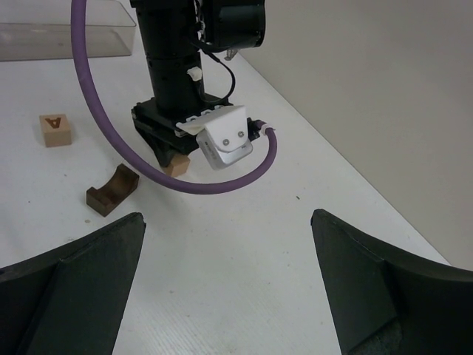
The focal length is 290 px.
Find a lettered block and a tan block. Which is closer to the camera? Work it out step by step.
Lettered block: at (55, 125), depth ~ 37.0 cm
Tan block: at (178, 166), depth ~ 40.9 cm
Comparison: 37.0 < 40.9
Answer: lettered block
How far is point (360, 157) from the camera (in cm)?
59.3
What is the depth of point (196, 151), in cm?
47.1
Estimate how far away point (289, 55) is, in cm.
60.6
